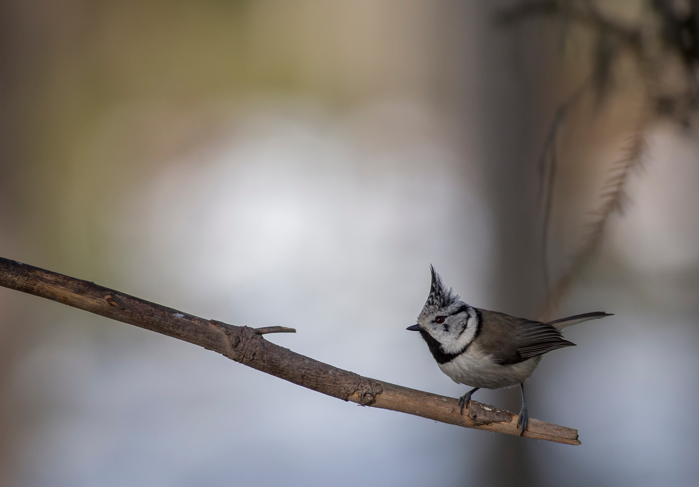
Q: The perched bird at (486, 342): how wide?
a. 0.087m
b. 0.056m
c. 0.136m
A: b. 0.056m
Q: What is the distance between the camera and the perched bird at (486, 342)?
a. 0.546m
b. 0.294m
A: b. 0.294m
